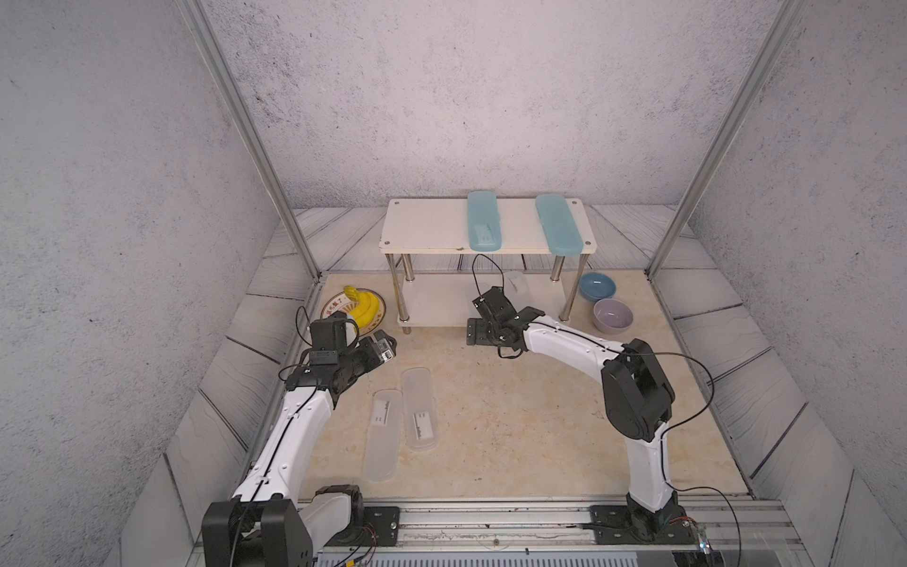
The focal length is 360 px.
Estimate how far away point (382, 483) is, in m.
0.808
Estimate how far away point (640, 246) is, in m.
1.199
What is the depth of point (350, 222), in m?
1.121
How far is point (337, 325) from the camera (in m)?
0.653
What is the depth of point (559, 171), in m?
1.002
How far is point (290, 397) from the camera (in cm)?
54.0
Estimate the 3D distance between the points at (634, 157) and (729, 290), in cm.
42.8
